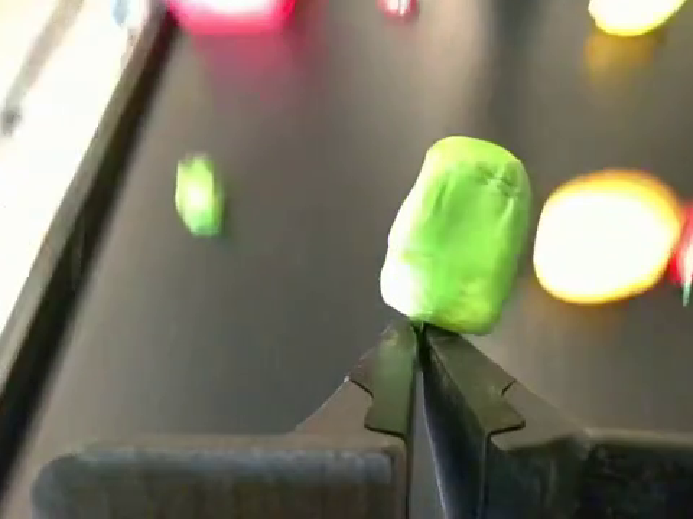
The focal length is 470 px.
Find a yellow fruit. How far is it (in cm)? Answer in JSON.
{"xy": [611, 221], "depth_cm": 24.5}
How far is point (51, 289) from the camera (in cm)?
31.4
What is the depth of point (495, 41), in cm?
40.7
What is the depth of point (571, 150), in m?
0.338
